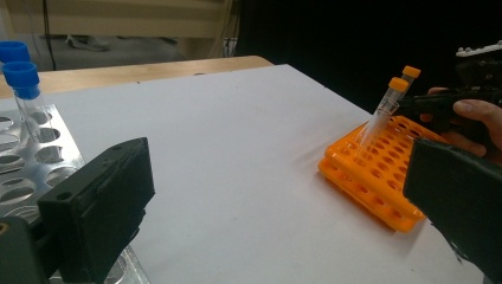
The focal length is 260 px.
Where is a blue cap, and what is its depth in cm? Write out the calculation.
Pixel: (19, 71)
Endpoints: (19, 62), (22, 99)
Span in pixels = sqrt((22 - 19)^2 + (99 - 62)^2) = 37 px
Actual span ≈ 2.3 cm
Distance = focal length * actual span / span in pixels = 260 * 2.3 / 37 = 16.2 cm
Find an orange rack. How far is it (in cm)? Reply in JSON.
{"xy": [368, 174], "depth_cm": 29.2}
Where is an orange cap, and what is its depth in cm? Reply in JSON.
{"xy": [398, 84], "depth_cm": 32.9}
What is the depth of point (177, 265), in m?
0.21
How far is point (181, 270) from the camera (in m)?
0.21
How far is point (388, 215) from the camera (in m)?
0.28
